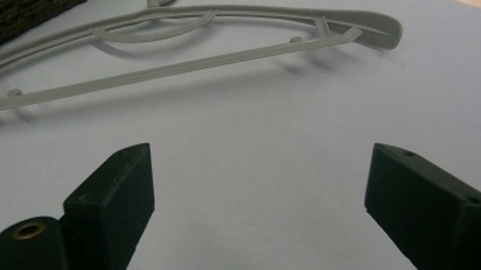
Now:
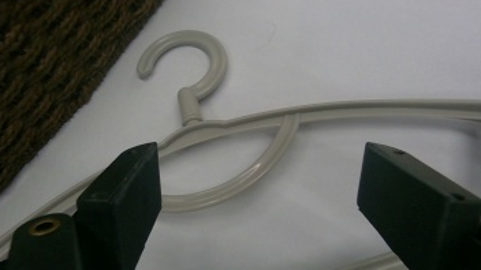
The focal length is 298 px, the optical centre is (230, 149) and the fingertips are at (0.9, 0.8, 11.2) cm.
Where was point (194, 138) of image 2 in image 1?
[153, 15]
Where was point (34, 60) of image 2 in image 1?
out of view
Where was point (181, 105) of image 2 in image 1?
[148, 3]
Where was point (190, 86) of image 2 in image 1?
out of view
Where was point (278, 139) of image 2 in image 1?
[201, 19]
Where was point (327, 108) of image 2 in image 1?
[232, 9]
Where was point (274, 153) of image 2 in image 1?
[197, 25]
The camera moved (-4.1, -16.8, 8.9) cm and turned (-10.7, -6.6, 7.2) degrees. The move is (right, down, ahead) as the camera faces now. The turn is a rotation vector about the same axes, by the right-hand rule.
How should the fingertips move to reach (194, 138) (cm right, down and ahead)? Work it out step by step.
Same point in image 1: (153, 15)
Lens distortion: small
With the camera's turn undone = (153, 15) rotated by (10.7, 6.6, -7.2) degrees = (162, -44)
Shift in y = -44 - 138 = -182 px
Pixels from centre = -44 - 149 = -193 px
Depth = (focal length * move down - pixels from centre * move ahead) / shift = (298 * (-16.8) - (-193) * 8.9) / (-182) = (-5006.4 - (-1717.7)) / (-182) = -3288.7 / (-182) = 18.1 cm
Right of the camera = (x - centre x) * depth / focal length = (194 - 230) * 18.1 / 298 = -2.2 cm
Down from the camera = (y - centre y) * depth / focal length = (138 - 149) * 18.1 / 298 = -0.7 cm
From the fingertips = (right, down, depth) - fingertips = (-2.2, -0.7, 18.1) - (0.9, 0.8, 11.2) = (-3.1, -1.5, 6.9) cm
Would the fingertips close on that exact spot? no
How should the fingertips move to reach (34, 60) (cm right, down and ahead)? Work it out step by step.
Same point in image 1: out of view, so can't triangulate
Depth by eye: about 17.4 cm
Right of the camera: about -11.6 cm
Down from the camera: about -5.3 cm
From the fingertips = (right, down, depth) - fingertips = (-11.6, -5.3, 17.4) - (0.9, 0.8, 11.2) = (-12.5, -6.1, 6.2) cm
Would the fingertips close on that exact spot? no
